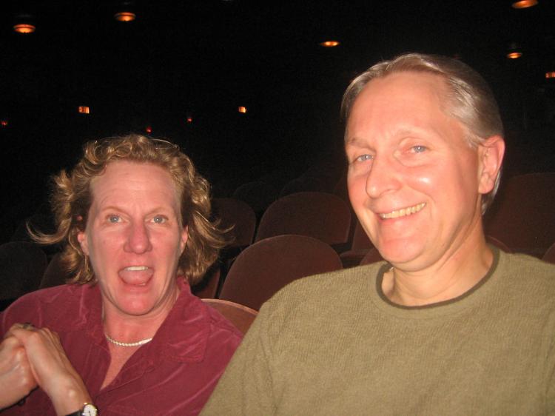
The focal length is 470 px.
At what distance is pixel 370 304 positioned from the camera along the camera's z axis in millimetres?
1239

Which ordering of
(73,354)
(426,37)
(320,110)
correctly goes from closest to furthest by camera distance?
1. (73,354)
2. (426,37)
3. (320,110)

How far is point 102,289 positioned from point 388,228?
1.08 m

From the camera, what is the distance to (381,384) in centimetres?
109

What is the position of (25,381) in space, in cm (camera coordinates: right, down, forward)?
(-80, 55, 148)

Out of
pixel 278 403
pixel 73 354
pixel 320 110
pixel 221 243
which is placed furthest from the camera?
pixel 320 110

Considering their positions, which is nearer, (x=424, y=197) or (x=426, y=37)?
(x=424, y=197)

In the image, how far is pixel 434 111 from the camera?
1.13 metres

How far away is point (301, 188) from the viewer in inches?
279

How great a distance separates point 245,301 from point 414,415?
1.48 metres

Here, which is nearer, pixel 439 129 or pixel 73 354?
pixel 439 129

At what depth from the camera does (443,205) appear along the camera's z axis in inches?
43.6

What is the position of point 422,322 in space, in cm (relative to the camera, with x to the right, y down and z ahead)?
(34, 27, 111)

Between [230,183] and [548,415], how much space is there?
11190 mm

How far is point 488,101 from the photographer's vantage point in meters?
1.19

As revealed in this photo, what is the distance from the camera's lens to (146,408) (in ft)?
4.72

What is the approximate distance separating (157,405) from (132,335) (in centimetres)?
33

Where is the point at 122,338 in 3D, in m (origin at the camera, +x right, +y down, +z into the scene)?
(-0.56, 0.47, 1.69)

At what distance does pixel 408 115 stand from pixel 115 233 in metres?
1.06

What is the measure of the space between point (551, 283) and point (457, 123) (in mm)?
435

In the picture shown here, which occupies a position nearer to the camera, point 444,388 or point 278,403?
point 444,388

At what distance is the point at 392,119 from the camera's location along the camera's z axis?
1.15 metres

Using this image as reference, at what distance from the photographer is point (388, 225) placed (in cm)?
117
